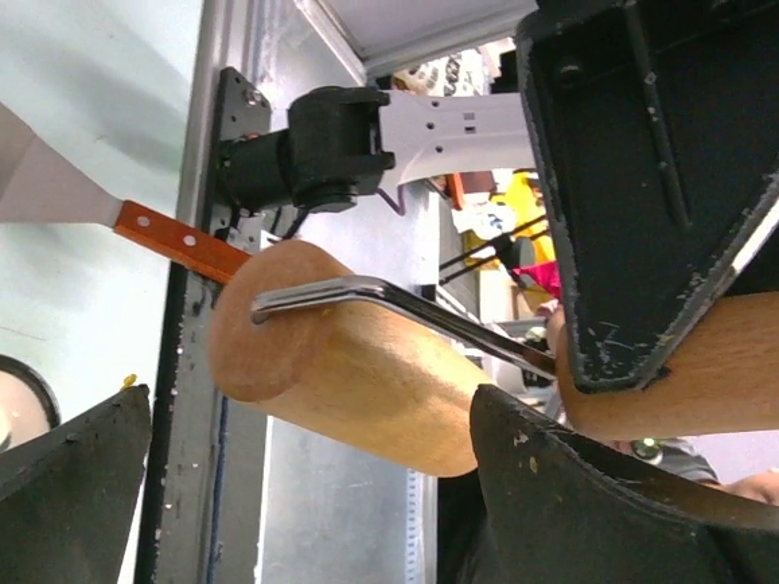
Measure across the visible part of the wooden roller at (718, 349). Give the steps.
True span ≈ 2.4 cm
Edge pixels: (716, 304), (724, 432)
Apparent span = √((724 - 716)² + (432 - 304)²) = 128 px
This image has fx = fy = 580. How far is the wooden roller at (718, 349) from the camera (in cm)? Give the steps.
Distance = focal length · true span / apparent span = 580 · 2.4 / 128 = 10.9 cm
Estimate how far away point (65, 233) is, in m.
0.37
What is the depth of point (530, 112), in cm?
12.5
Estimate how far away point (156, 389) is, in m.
0.43
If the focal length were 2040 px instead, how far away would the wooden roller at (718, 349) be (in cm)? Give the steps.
Distance = focal length · true span / apparent span = 2040 · 2.4 / 128 = 38.2 cm
